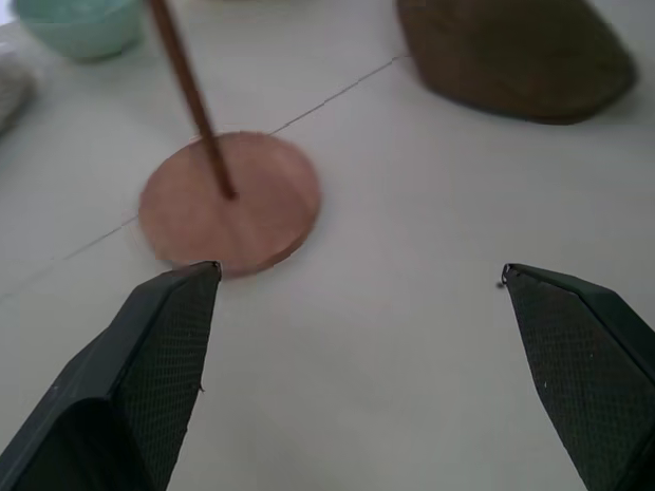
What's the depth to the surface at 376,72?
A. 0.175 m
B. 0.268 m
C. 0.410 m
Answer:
C
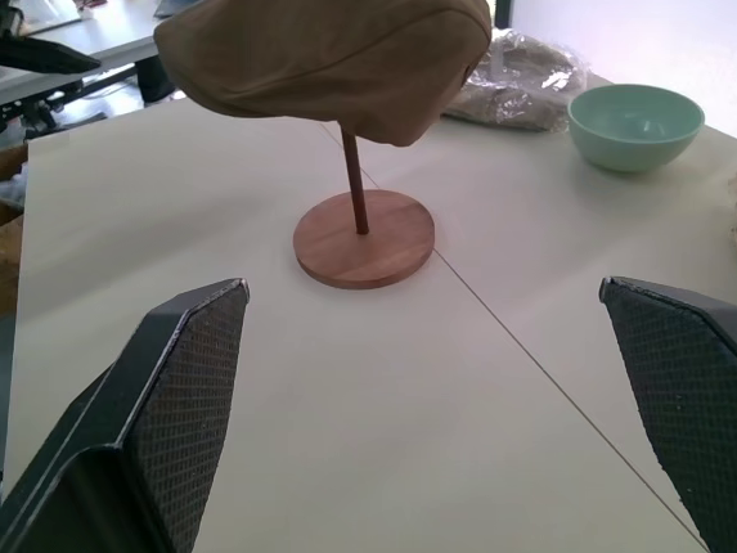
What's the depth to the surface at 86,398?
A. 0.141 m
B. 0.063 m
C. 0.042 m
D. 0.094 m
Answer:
B
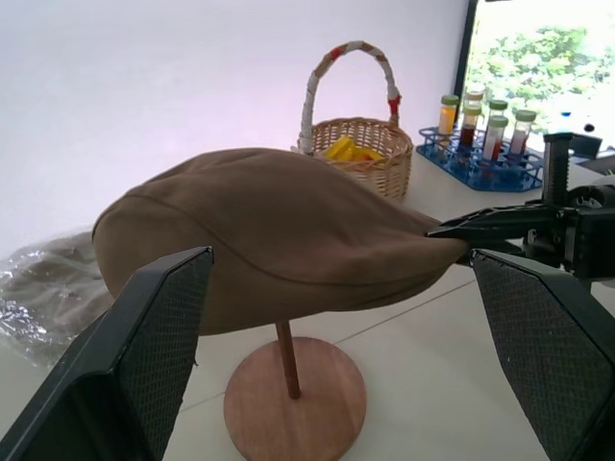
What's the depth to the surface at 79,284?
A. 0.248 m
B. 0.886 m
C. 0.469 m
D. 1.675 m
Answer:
C
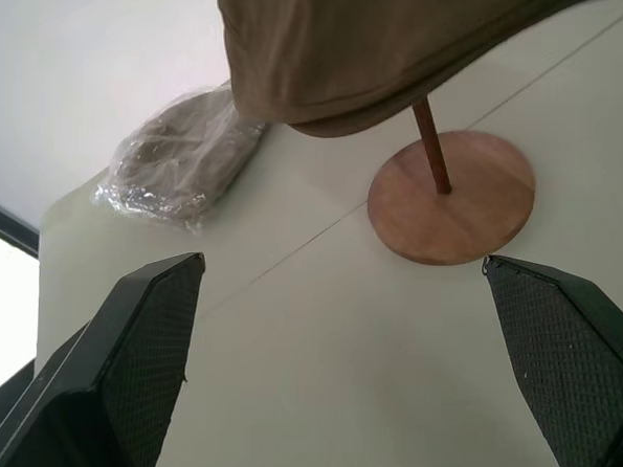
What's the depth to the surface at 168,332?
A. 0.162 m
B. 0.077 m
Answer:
B
